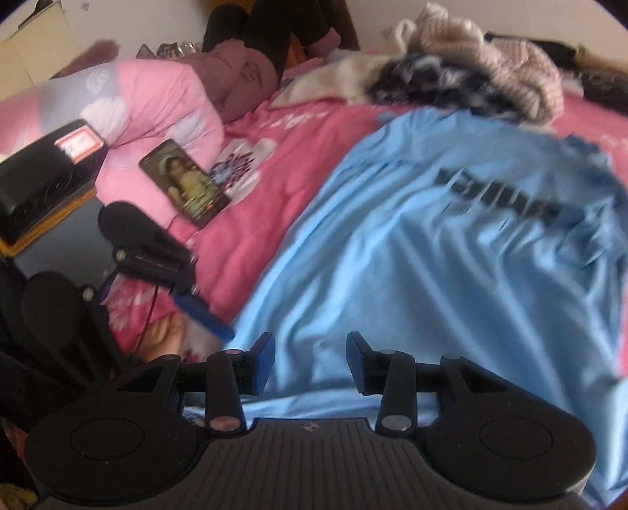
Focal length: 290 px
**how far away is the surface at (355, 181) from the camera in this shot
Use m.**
About 0.359 metres.

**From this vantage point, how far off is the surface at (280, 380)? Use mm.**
About 246 millimetres.

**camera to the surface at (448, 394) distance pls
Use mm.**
About 70 millimetres.

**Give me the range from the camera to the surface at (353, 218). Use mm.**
About 322 millimetres.

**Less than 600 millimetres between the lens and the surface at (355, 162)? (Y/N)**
Y.

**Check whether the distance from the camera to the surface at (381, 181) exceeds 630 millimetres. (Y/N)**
N.

